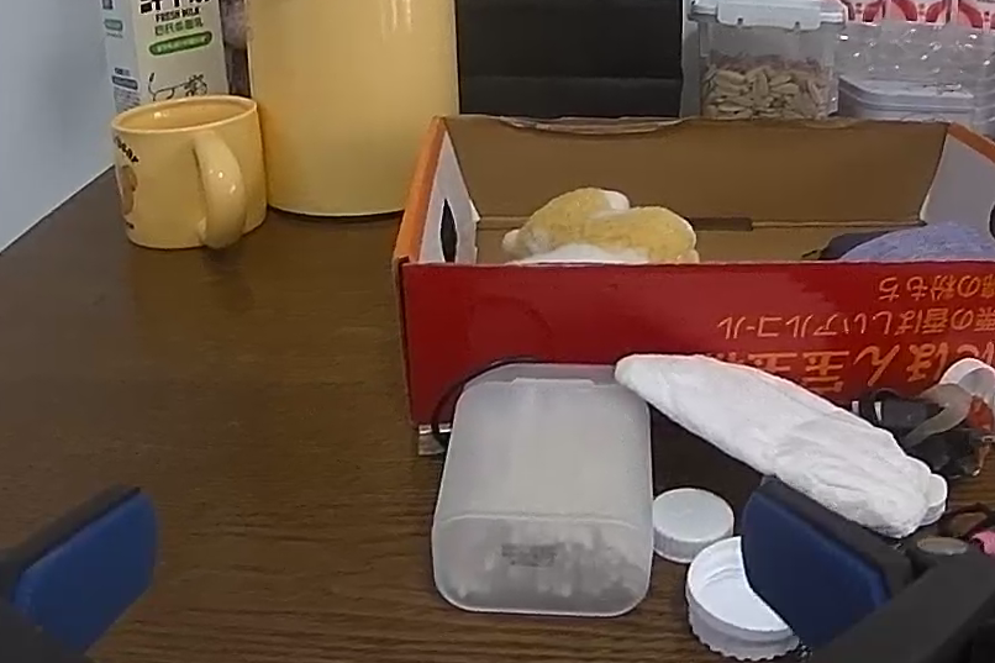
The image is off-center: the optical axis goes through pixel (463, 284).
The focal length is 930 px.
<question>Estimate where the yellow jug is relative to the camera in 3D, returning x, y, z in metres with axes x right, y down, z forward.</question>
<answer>(-0.061, -0.155, 0.542)</answer>
